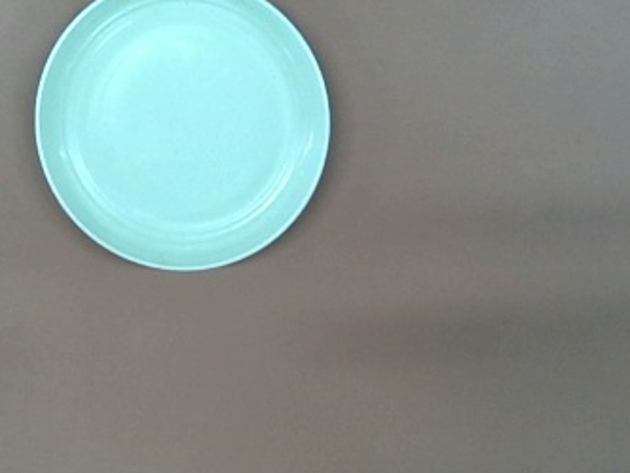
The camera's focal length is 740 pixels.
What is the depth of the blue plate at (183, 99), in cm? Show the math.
Physical span ≈ 19.7 cm
Edge pixels: (37, 121), (329, 121)
Span in pixels = 329 - 37 = 292 px
Depth = focal length · physical span / span in pixels = 740 · 19.7 / 292 = 49.9 cm
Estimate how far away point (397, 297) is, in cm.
54.5
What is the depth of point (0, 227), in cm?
53.7
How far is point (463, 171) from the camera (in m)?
0.523
